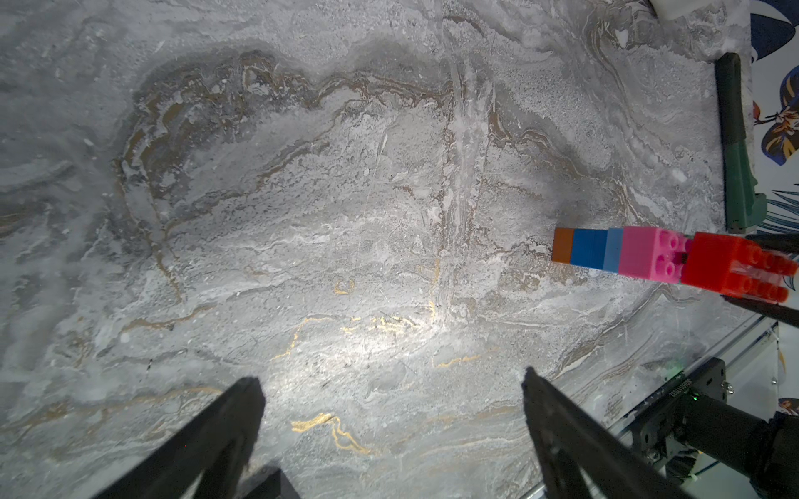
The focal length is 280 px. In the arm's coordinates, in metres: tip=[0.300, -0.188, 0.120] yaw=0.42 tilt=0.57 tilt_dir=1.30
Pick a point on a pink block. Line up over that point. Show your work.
Pink block: at (653, 248)
Where the gripper would land: (334, 307)
Error right in the image ≈ 0.181 m
Error up in the image ≈ 0.040 m
Image right, in the arm's axes = (cos(yaw), sin(yaw)) = (cos(0.42), sin(0.42)) = (0.913, 0.408)
Image up, in the arm's axes = (-sin(yaw), cos(yaw)) = (-0.408, 0.913)
Move = error right · image right + error up · image up = 0.181 · (0.913, 0.408) + 0.040 · (-0.408, 0.913) = (0.149, 0.110) m
Goal = tip + move = (0.300, -0.188) + (0.149, 0.110) = (0.449, -0.078) m
Distance to move = √(0.149² + 0.110²) = 0.185 m
Lined up to begin with (within 0.02 m)? 0.185 ≥ 0.02, so no
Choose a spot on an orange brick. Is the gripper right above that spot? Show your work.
Orange brick: at (564, 234)
Where the gripper would land: (334, 307)
Error right in the image ≈ 0.214 m
Error up in the image ≈ 0.045 m
Image right, in the arm's axes = (cos(yaw), sin(yaw)) = (cos(0.42), sin(0.42)) = (0.913, 0.408)
Image up, in the arm's axes = (-sin(yaw), cos(yaw)) = (-0.408, 0.913)
Move = error right · image right + error up · image up = 0.214 · (0.913, 0.408) + 0.045 · (-0.408, 0.913) = (0.177, 0.128) m
Goal = tip + move = (0.300, -0.188) + (0.177, 0.128) = (0.477, -0.060) m
Distance to move = √(0.177² + 0.128²) = 0.218 m
Lined up (within 0.02 m)? 0.218 ≥ 0.02, so no
